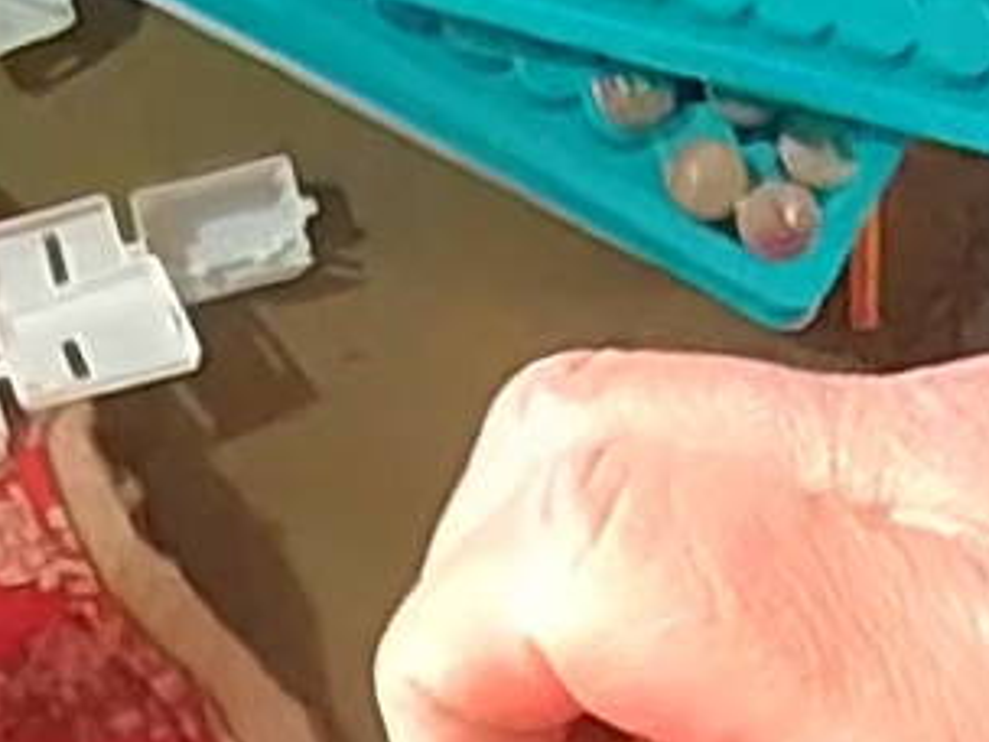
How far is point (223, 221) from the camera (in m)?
0.304
